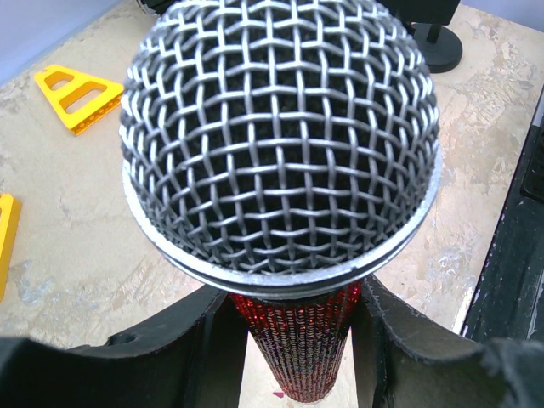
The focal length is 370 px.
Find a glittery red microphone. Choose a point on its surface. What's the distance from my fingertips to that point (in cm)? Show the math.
Where the fingertips would meet: at (300, 267), depth ≈ 14.8 cm
Glittery red microphone: at (278, 131), depth ≈ 5.3 cm
Ahead = object depth − fingertip depth = 5.3 − 14.8 = -9.5 cm
Right of the fingertips ≈ 0.2 cm
Down from the fingertips ≈ -3.5 cm
Total distance = √(ahead² + right² + down²) = √((-9.5)² + 0.2² + (-3.5)²) = 10.1 cm
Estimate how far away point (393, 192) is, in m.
0.062
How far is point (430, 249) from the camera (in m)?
0.432
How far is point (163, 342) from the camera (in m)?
0.070
